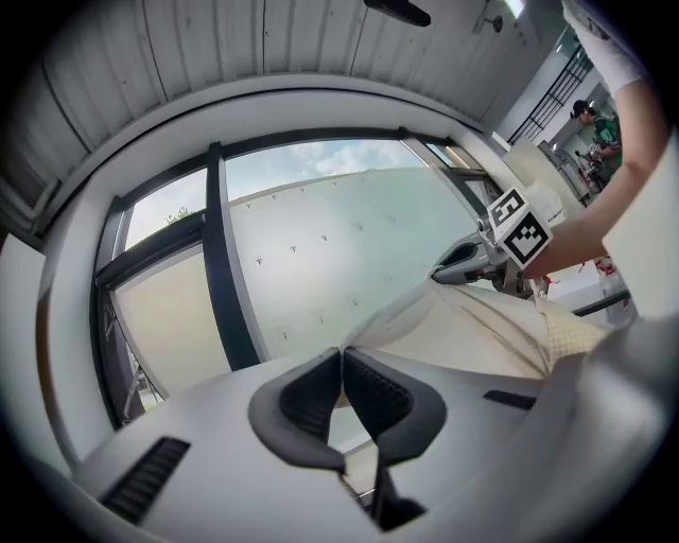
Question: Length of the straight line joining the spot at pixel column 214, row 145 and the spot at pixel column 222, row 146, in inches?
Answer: 2.1 in

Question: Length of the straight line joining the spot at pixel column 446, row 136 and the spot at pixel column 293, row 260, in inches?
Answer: 97.5 in

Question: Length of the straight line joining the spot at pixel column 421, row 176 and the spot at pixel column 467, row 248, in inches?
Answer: 45.2 in

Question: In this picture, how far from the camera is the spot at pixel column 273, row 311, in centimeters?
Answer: 57.7 cm

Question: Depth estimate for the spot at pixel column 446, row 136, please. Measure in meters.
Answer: 1.488 m

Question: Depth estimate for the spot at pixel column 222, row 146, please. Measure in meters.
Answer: 0.770 m

